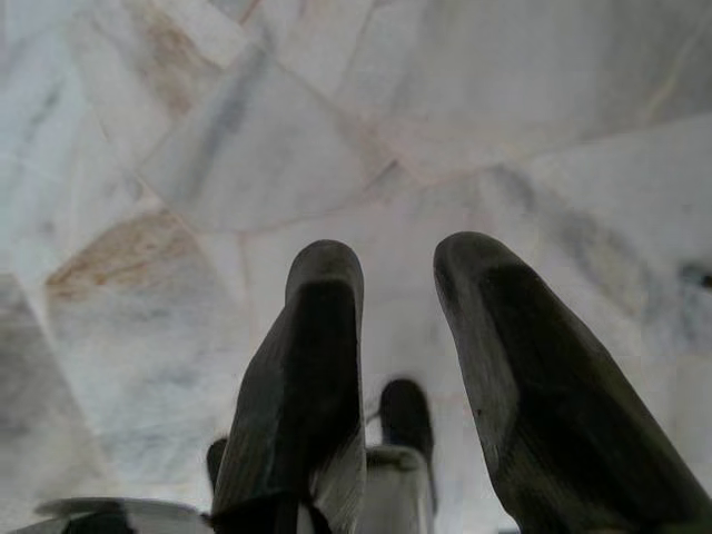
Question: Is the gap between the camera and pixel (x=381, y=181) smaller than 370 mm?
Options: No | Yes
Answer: No

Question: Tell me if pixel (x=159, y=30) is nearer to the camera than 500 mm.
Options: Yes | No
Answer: No

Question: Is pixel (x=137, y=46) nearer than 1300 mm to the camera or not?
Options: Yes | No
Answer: Yes

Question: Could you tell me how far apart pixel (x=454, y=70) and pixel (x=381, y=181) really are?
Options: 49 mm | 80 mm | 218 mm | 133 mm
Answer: 218 mm

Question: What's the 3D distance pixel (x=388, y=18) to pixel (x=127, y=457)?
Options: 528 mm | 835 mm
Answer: 835 mm

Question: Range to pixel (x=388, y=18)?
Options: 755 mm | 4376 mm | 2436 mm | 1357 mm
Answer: 755 mm

